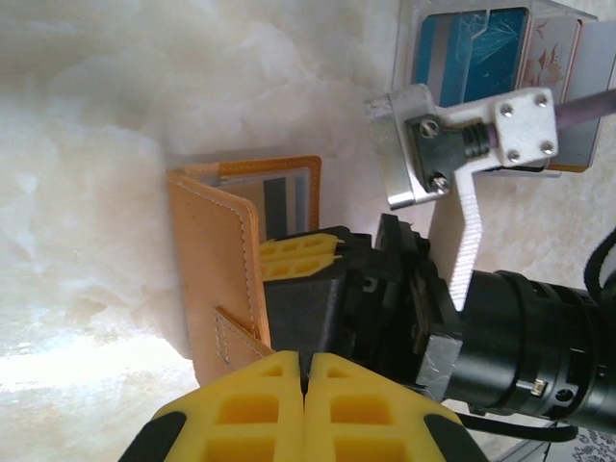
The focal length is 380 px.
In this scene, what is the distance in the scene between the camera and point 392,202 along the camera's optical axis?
12.8 centimetres

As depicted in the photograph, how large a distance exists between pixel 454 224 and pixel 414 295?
28mm

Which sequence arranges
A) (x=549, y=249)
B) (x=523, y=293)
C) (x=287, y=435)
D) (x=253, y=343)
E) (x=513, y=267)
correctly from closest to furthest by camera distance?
(x=287, y=435), (x=253, y=343), (x=523, y=293), (x=513, y=267), (x=549, y=249)

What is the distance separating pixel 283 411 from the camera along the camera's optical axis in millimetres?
65

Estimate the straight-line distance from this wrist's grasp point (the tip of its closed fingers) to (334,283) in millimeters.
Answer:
47

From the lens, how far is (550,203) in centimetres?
42.5

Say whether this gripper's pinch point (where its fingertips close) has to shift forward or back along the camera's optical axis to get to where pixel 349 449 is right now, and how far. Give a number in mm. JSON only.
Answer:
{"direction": "back", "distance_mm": 36}

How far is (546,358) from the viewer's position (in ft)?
0.463

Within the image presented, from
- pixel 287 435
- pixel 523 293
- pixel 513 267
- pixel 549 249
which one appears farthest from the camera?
pixel 549 249

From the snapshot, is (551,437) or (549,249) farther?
(549,249)

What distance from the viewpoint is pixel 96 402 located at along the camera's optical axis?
173mm

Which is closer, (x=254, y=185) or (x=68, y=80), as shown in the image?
(x=68, y=80)

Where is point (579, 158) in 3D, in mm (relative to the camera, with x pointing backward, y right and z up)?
(-236, 175, 48)

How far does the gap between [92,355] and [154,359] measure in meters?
0.028

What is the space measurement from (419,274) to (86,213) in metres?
0.134

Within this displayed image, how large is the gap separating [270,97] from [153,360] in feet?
0.465

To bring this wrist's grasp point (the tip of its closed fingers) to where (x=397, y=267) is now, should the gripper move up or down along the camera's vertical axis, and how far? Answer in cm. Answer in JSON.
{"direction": "up", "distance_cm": 2.2}

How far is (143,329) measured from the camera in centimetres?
17.8

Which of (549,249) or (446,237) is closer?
(446,237)

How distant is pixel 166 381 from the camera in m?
0.191

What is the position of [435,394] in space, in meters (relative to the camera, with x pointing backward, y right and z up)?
(-0.121, 0.043, -0.051)

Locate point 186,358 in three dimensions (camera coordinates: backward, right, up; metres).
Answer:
(-0.195, -0.060, -0.064)

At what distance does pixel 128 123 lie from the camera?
15.3 centimetres

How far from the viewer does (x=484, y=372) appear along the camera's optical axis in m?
0.143

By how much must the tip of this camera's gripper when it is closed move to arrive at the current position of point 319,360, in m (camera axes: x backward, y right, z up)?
(0.009, 0.003, 0.006)

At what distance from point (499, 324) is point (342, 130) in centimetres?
13.2
